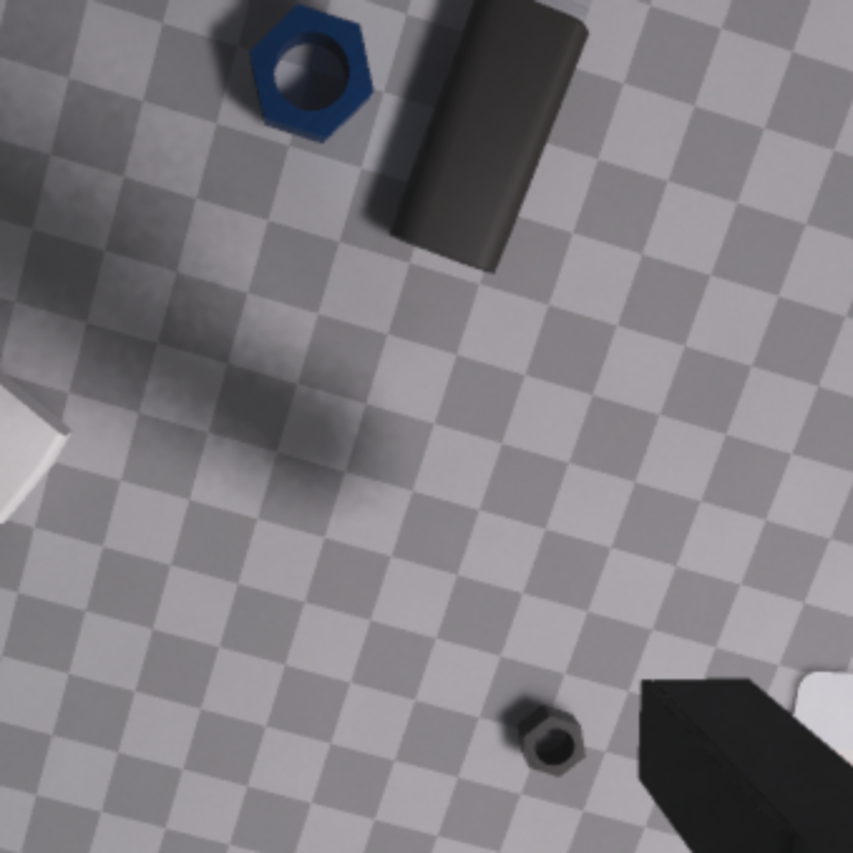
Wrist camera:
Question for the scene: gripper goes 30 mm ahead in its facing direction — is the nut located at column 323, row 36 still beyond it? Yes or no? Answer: yes
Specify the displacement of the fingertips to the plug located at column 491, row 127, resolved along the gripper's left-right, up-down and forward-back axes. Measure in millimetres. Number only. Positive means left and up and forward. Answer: -38, 74, 43
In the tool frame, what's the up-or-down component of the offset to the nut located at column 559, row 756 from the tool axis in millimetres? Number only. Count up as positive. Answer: -26
